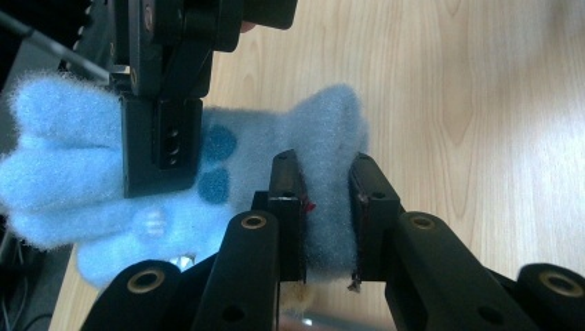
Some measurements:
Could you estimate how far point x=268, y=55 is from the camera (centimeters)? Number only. 36.0
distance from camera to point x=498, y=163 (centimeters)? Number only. 22.6
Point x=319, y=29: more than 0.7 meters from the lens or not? no
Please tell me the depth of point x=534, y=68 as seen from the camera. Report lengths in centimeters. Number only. 23.3
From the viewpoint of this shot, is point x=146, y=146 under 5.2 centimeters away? no
